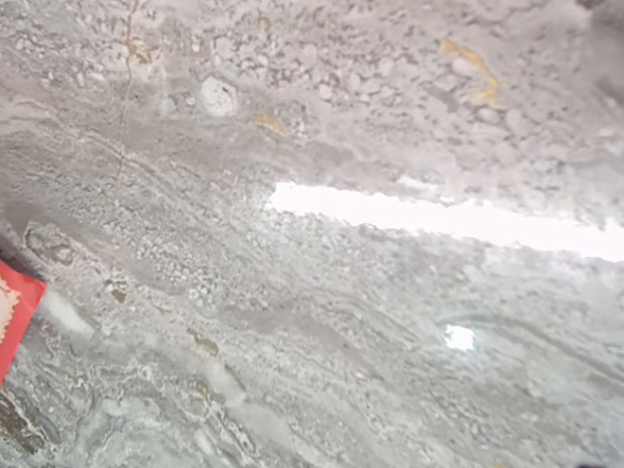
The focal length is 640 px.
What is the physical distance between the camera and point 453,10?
0.425 feet

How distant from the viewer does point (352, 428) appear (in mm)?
203

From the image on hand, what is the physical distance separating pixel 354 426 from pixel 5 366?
5.68 inches

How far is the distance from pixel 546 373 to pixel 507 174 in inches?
2.03

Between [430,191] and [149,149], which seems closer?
[430,191]

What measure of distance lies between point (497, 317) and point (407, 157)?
44 mm

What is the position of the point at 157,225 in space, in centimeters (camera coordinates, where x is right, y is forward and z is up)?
(-4.7, 19.0, 0.3)

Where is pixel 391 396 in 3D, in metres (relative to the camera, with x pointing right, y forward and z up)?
(0.022, 0.191, -0.041)

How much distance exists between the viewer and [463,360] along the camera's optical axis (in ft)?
0.574

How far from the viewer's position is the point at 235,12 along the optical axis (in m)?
0.146

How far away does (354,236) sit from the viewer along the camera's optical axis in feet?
0.549

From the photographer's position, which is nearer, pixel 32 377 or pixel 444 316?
pixel 444 316

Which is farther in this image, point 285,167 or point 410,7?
point 285,167

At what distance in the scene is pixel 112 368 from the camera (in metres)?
0.236

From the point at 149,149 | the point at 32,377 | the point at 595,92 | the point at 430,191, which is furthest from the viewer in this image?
the point at 32,377

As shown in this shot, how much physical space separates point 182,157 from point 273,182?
2.8 centimetres

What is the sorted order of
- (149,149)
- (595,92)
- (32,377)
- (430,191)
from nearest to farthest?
(595,92)
(430,191)
(149,149)
(32,377)

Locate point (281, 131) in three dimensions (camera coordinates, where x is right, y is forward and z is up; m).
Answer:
(-0.008, 0.159, 0.025)

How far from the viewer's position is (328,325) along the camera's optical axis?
18.6 centimetres

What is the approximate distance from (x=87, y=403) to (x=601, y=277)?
0.631ft

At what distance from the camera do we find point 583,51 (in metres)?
0.126

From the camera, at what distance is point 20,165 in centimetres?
20.0

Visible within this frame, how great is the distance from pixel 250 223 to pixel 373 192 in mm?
38
